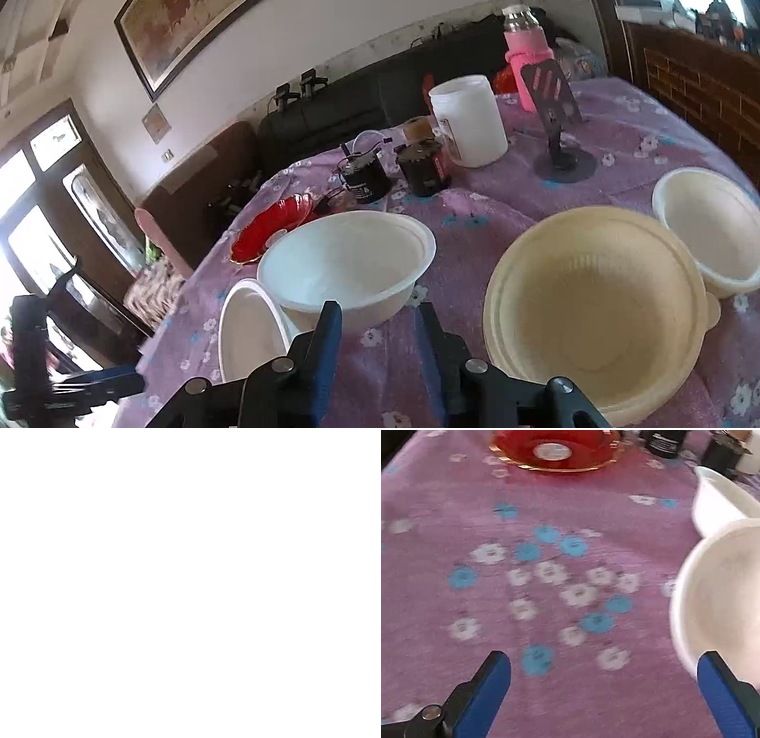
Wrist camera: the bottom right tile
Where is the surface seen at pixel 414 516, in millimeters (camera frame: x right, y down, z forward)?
(-157, -65, 241)

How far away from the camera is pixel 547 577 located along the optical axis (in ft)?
0.760

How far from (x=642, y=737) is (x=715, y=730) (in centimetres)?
6.1

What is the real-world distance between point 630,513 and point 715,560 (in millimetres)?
121

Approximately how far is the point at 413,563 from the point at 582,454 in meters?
0.241

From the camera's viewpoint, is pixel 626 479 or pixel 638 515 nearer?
pixel 638 515

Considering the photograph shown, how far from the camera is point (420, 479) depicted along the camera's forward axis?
0.270 meters

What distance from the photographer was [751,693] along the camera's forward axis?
0.240 feet

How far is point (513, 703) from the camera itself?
17.4 centimetres

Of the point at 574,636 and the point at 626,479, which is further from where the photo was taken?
the point at 626,479

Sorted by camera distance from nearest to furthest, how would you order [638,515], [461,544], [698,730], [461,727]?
[461,727] < [698,730] < [461,544] < [638,515]

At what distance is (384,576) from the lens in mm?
203

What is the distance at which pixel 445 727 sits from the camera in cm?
6.8

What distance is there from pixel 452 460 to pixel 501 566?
0.577 feet

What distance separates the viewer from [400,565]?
21.2cm

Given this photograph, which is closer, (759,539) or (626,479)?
(759,539)

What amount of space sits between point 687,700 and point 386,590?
0.256 metres

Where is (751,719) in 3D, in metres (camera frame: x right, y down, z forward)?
(0.051, 0.040, 0.062)

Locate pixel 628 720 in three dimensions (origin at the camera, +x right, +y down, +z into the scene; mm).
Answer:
(38, 96, 175)

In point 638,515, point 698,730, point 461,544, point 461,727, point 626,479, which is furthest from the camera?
point 626,479

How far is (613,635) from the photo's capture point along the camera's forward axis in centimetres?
21.0

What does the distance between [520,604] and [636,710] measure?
0.117 metres

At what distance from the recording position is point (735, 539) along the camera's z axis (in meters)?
0.178
